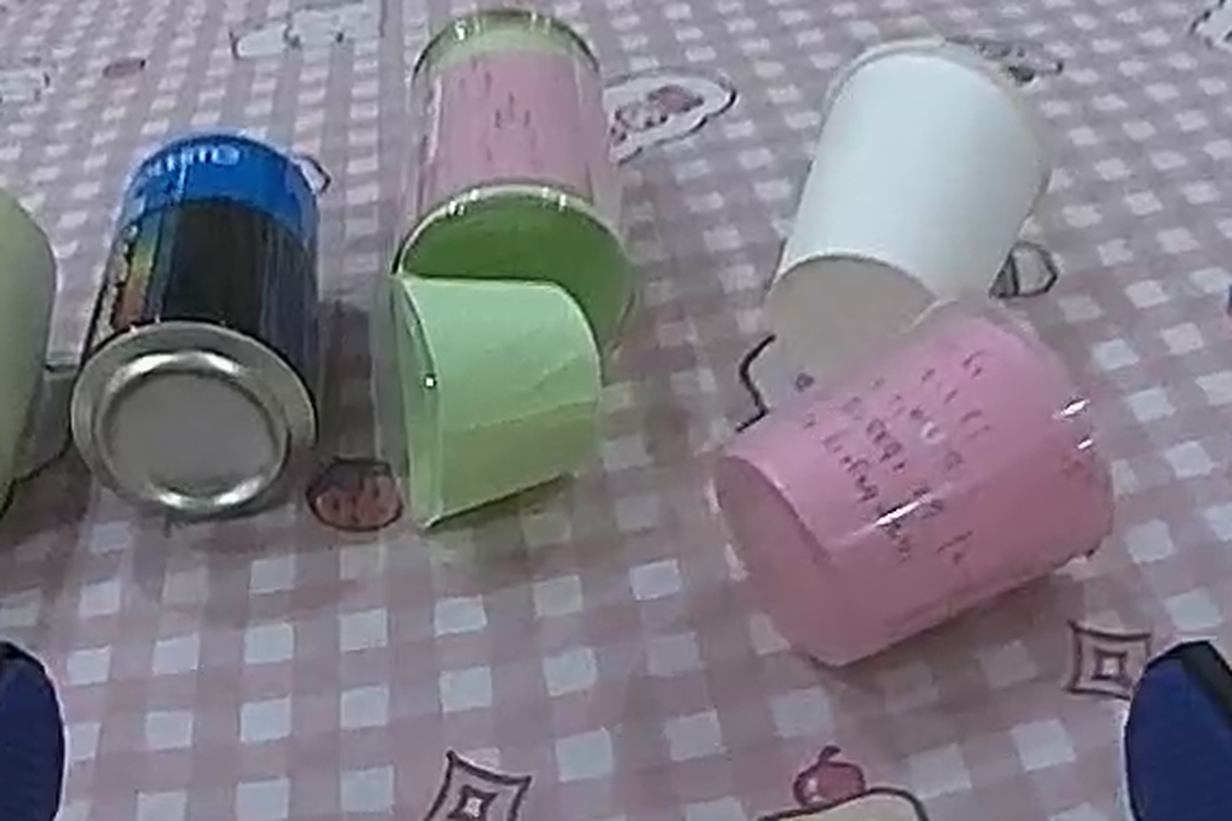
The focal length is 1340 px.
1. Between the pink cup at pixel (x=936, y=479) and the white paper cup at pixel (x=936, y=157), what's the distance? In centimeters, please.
About 12.0 cm
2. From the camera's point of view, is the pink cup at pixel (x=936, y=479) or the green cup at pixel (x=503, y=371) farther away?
The green cup
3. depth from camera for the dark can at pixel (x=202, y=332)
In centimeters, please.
About 32.1 cm
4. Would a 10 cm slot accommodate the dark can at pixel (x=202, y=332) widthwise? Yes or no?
Yes
